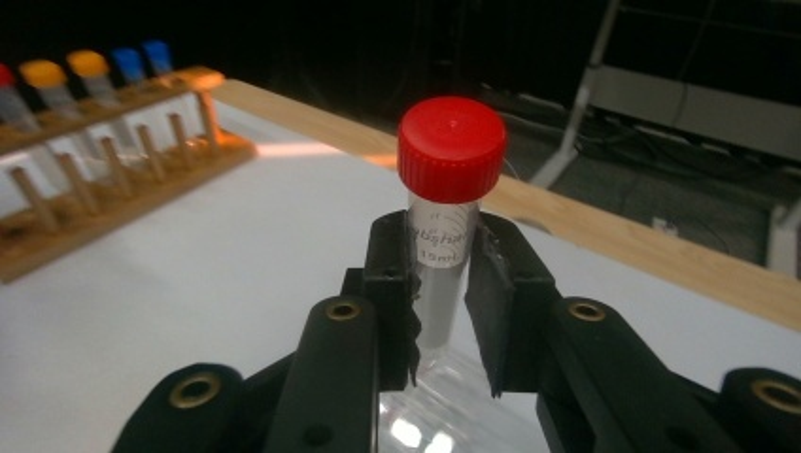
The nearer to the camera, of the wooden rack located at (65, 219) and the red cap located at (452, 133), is the red cap.
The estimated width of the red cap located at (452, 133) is 16mm.
